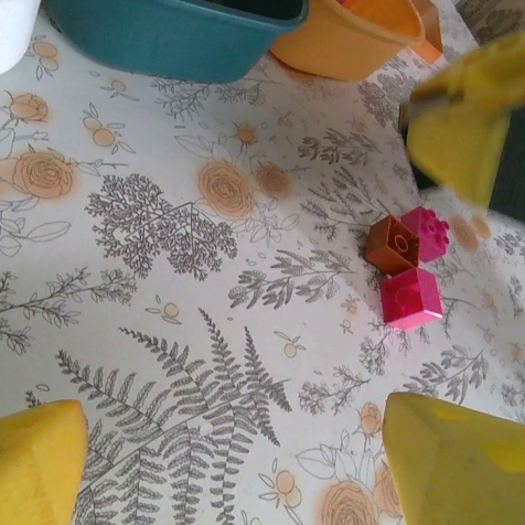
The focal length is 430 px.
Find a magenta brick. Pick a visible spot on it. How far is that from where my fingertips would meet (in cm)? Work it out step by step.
Where the fingertips would meet: at (234, 418), depth ≈ 9.4 cm
Magenta brick: at (410, 293), depth ≈ 28.1 cm
Forward = object depth - fingertip depth = 28.1 - 9.4 = 18.7 cm
Right of the fingertips ≈ 11.9 cm
Down from the fingertips ≈ -1.3 cm
Straight-line distance = sqrt(forward^2 + right^2 + down^2) = sqrt(18.7^2 + 11.9^2 + (-1.3)^2) = 22.2 cm
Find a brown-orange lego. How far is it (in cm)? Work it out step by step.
Position in the image: (393, 244)
Edge pixels: (370, 229), (414, 267)
Size in the image = sqrt((414 - 370)^2 + (267 - 229)^2) = 58 px
True size ≈ 4.0 cm
Depth = focal length * true size / size in the image = 430 * 4.0 / 58 = 29.7 cm
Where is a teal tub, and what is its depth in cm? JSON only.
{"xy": [206, 39], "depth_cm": 24.3}
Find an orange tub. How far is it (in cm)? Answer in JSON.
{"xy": [346, 40], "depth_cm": 32.6}
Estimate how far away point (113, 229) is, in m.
0.214
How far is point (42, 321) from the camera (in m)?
0.180
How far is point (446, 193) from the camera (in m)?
0.415
